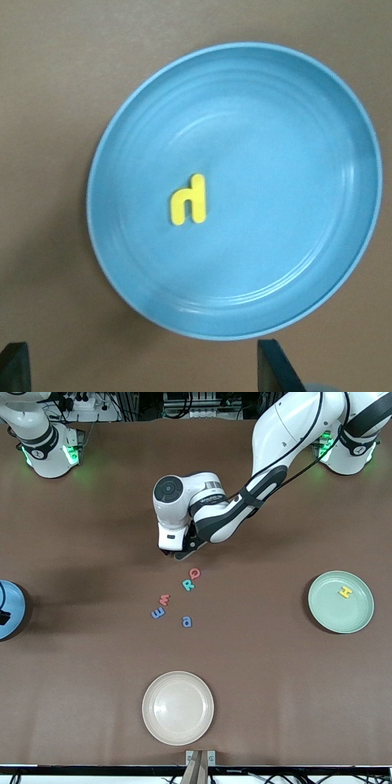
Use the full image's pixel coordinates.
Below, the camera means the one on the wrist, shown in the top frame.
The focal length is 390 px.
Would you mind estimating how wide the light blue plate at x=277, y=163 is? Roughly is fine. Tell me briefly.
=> I'd estimate 195 millimeters.
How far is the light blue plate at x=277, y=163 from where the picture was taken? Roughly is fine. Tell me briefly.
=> It's about 266 millimeters away.
